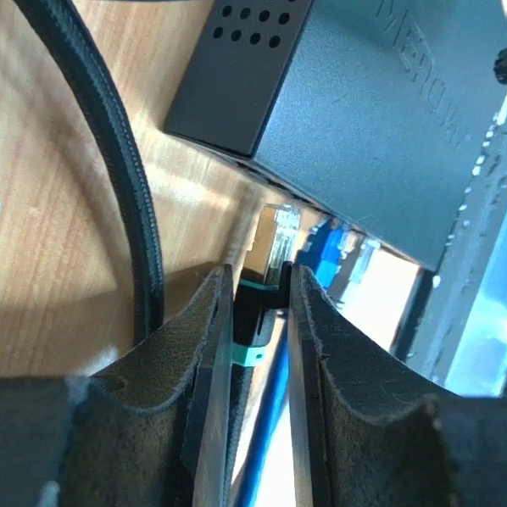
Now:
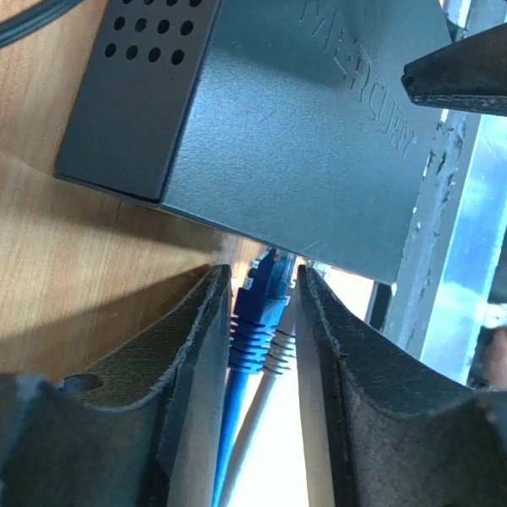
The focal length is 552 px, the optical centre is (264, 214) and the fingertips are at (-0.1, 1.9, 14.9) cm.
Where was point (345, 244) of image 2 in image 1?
[395, 221]
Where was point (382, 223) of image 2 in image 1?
[431, 208]
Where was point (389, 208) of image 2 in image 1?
[439, 195]
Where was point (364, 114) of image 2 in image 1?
[424, 106]
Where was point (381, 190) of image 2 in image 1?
[432, 177]
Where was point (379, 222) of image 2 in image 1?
[428, 207]
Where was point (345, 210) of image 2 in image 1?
[398, 190]
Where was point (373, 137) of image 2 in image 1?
[430, 128]
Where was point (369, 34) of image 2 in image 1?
[433, 34]
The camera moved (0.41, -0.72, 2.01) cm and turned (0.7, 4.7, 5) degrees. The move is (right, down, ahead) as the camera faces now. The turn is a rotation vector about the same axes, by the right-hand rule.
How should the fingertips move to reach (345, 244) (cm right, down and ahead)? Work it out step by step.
In image 1: (395, 221)
Lens distortion: small
Corrected for the turn = (395, 221) rotated by (-0.7, -4.7, -5) degrees = (348, 218)
Parallax in y = 218 - 244 = -26 px
Pixels from centre = 218 - 214 = 4 px
Depth = (focal length * move down - pixels from centre * move ahead) / parallax = (552 * (-0.72) - 4 * 2.01) / (-26) = (-397.44 - 8.04) / (-26) = -405.48 / (-26) = 15.6 cm
Right of the camera = (x - centre x) * depth / focal length = (345 - 264) * 15.6 / 552 = 2.3 cm
Down from the camera = (y - centre y) * depth / focal length = (244 - 214) * 15.6 / 552 = 0.8 cm
From the fingertips = (right, down, depth) - fingertips = (2.3, 0.8, 15.6) - (-0.1, 1.9, 14.9) = (2.4, -1.1, 0.7) cm
Between the fingers? maybe
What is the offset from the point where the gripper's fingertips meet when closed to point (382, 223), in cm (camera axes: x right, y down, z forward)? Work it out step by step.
In image 1: (431, 208)
Lens distortion: small
Corrected for the turn = (431, 208) rotated by (-0.7, -4.7, -5) degrees = (382, 203)
Parallax in y = 203 - 223 = -20 px
Pixels from centre = 203 - 214 = -11 px
Depth = (focal length * move down - pixels from centre * move ahead) / parallax = (552 * (-0.72) - (-11) * 2.01) / (-20) = (-397.44 - (-22.11)) / (-20) = -375.33 / (-20) = 18.8 cm
Right of the camera = (x - centre x) * depth / focal length = (382 - 264) * 18.8 / 552 = 4.0 cm
Down from the camera = (y - centre y) * depth / focal length = (223 - 214) * 18.8 / 552 = 0.3 cm
From the fingertips = (right, down, depth) - fingertips = (4.0, 0.3, 18.8) - (-0.1, 1.9, 14.9) = (4.1, -1.6, 3.9) cm
Between the fingers? no
